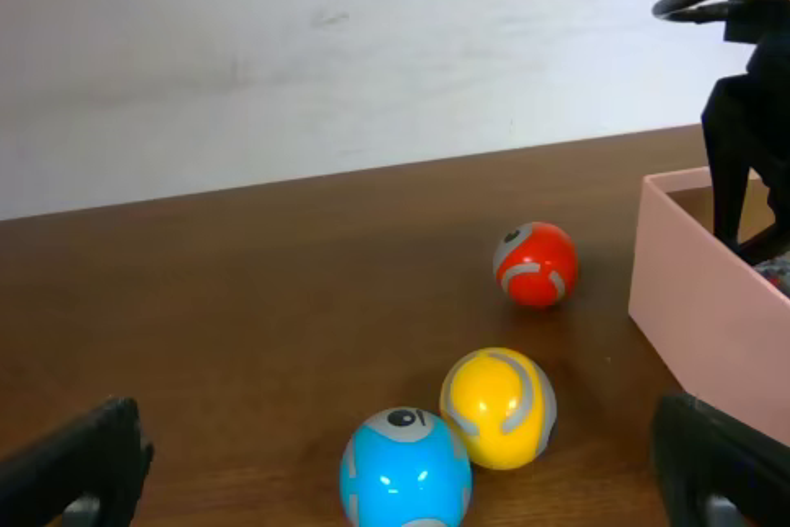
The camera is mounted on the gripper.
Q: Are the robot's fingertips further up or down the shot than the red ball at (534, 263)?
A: Down
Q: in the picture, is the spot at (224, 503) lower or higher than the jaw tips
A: Lower
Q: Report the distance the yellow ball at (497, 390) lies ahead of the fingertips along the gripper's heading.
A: 121 mm
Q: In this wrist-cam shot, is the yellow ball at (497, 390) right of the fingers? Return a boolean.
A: True
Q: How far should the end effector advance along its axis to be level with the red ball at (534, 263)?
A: 235 mm
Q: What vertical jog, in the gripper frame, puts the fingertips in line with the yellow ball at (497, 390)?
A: Down by 104 mm
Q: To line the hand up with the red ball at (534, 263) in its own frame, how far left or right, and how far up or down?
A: Right by 86 mm and down by 99 mm
